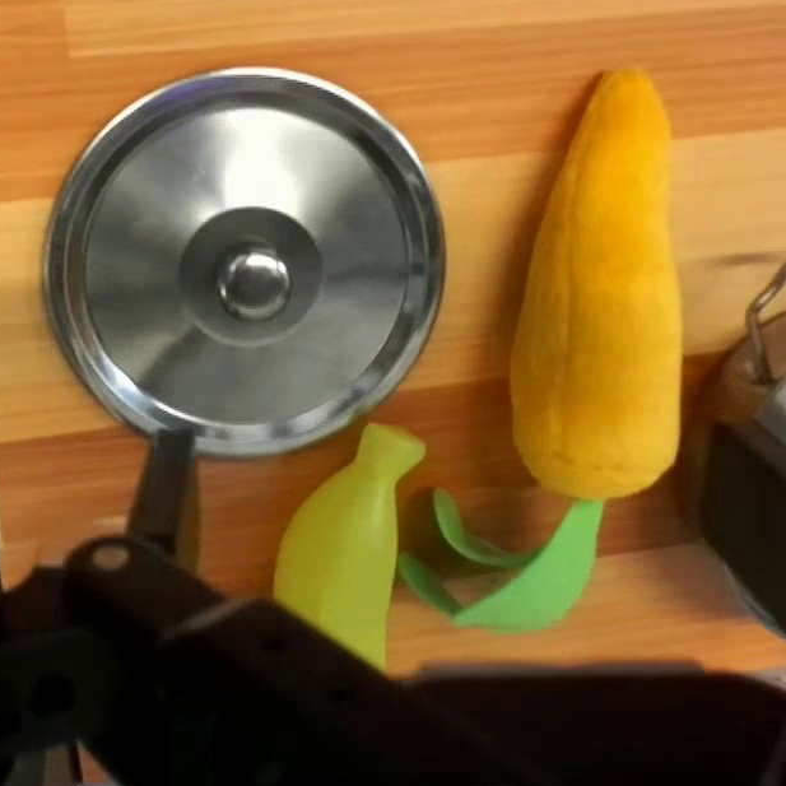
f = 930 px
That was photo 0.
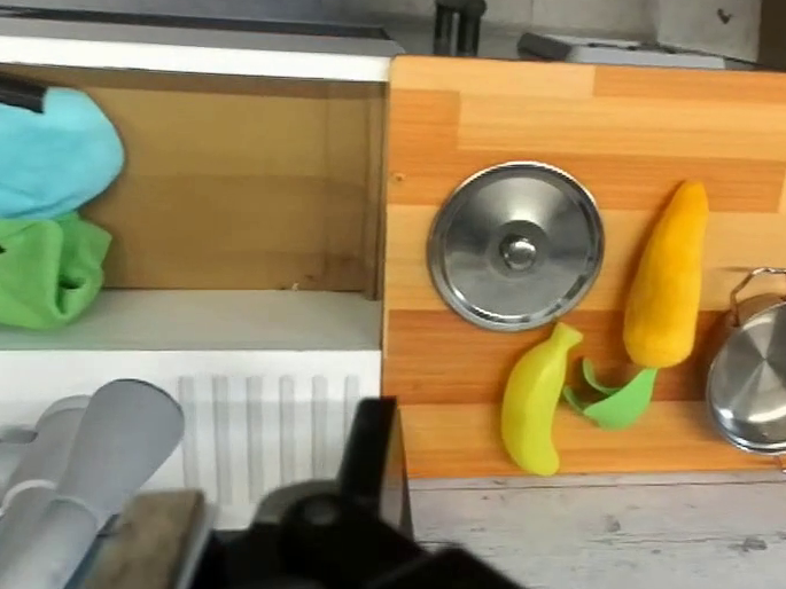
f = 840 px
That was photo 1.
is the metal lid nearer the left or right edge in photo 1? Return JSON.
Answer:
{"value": "right"}
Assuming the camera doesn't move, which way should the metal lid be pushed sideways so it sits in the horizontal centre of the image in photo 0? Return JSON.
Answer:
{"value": "right"}
